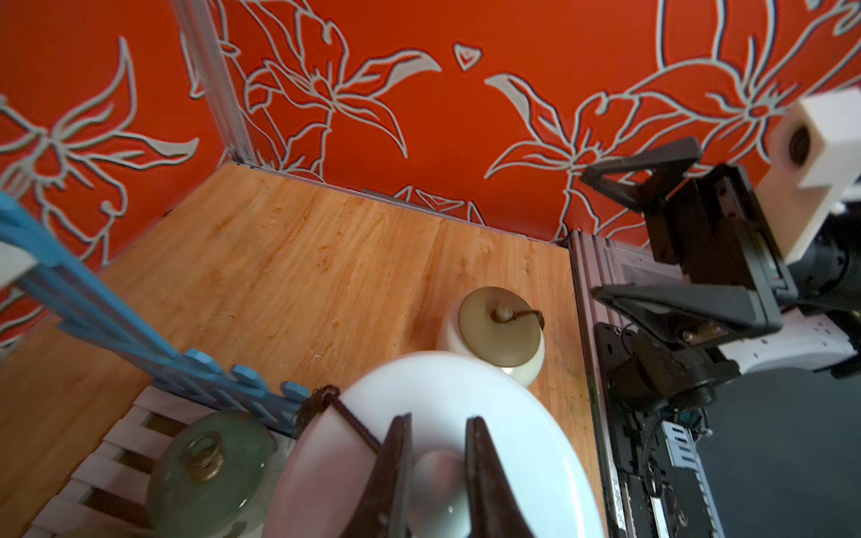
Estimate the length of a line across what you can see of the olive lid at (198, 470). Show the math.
True size ~ 7.2 cm
Edges: (169, 446), (241, 507)
Apparent size = sqrt((241 - 169)**2 + (507 - 446)**2) = 94 px
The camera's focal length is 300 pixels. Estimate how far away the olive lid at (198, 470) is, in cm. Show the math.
Depth = focal length * true size / apparent size = 300 * 7.2 / 94 = 23.0 cm
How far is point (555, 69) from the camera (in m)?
0.458
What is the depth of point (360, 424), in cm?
10.1
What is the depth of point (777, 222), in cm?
19.9
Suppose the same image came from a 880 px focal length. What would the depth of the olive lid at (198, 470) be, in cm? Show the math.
Depth = focal length * true size / apparent size = 880 * 7.2 / 94 = 67.4 cm
